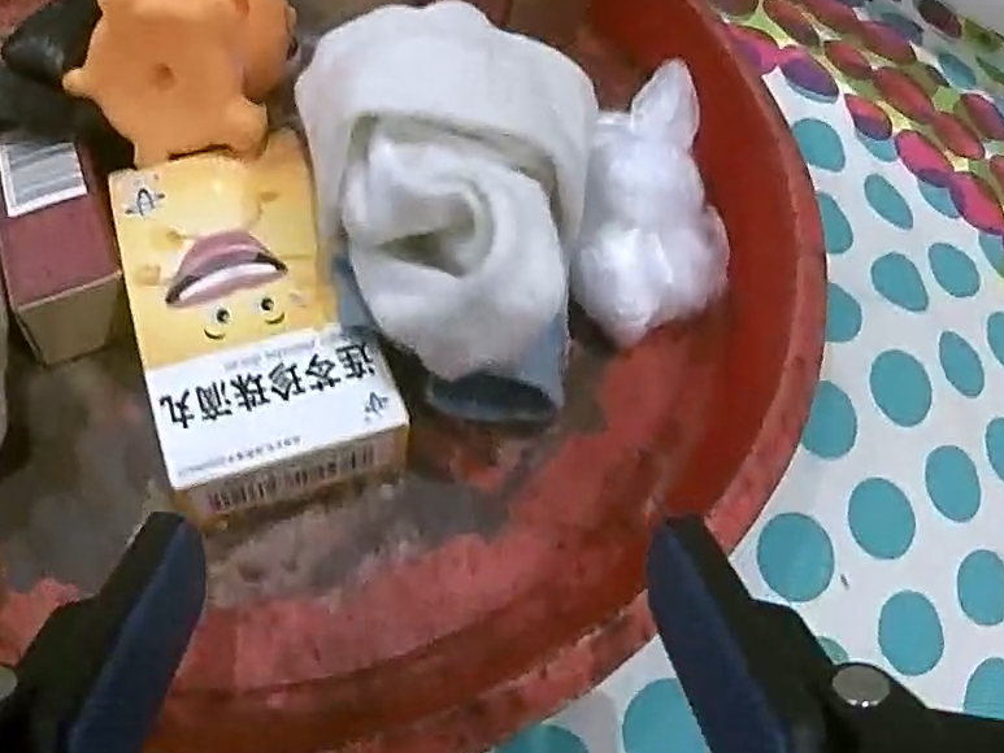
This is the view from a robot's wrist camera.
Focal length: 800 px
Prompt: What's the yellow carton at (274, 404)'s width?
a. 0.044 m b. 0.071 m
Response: a

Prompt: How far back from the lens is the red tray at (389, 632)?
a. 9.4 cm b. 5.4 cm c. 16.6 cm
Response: c

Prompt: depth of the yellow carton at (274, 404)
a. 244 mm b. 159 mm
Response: b

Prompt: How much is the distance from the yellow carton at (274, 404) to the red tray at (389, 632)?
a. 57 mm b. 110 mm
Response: a

